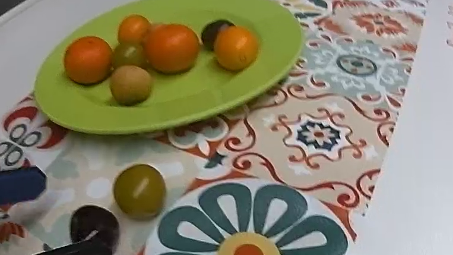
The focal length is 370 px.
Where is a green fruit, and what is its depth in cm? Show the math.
Pixel: (138, 187)
Opposite edges: (139, 164), (139, 219)
Size in the image = 219 − 164 = 55 px
True size ≈ 2.7 cm
Depth = focal length × true size / size in the image = 370 × 2.7 / 55 = 18.2 cm
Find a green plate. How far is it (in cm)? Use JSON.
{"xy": [207, 91], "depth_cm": 23.2}
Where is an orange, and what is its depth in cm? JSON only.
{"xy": [88, 56], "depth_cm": 24.2}
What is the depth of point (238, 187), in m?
0.193
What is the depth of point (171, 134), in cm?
22.3
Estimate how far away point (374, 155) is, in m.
0.205
